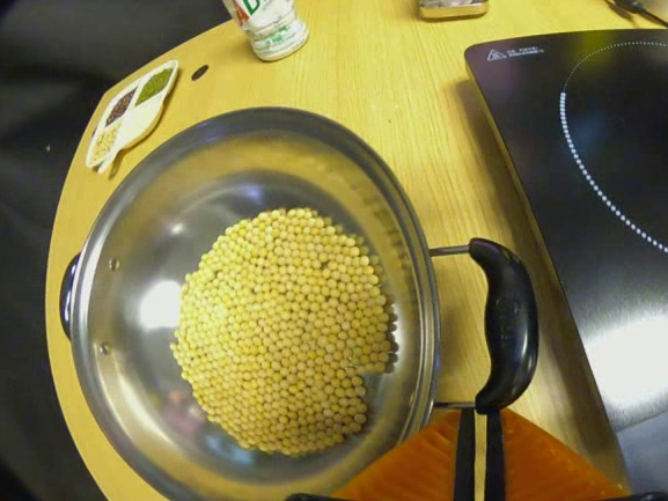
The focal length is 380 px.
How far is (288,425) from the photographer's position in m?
0.210

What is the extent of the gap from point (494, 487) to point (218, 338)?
21.5 cm

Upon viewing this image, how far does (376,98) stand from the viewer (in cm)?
29.3

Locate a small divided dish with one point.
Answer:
(133, 109)

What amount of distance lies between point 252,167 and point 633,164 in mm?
238

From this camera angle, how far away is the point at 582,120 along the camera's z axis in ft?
0.526

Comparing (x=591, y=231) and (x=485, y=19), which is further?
(x=485, y=19)

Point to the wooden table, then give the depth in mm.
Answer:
(383, 76), 302 mm

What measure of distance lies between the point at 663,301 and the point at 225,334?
0.869ft

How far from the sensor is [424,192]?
241 millimetres

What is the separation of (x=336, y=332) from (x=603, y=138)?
20.0 centimetres

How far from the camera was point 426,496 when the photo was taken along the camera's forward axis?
0.075 metres

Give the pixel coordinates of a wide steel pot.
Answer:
[129, 285]

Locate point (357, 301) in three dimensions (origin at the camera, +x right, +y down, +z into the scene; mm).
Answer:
(13, 34, 217)

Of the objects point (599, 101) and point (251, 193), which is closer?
point (599, 101)

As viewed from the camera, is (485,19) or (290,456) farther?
(485,19)

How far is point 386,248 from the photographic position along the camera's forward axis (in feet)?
0.678

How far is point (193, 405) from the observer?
242mm

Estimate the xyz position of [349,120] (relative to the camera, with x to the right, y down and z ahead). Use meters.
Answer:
(0.006, -0.121, 0.294)

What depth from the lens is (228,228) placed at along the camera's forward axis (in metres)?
0.274
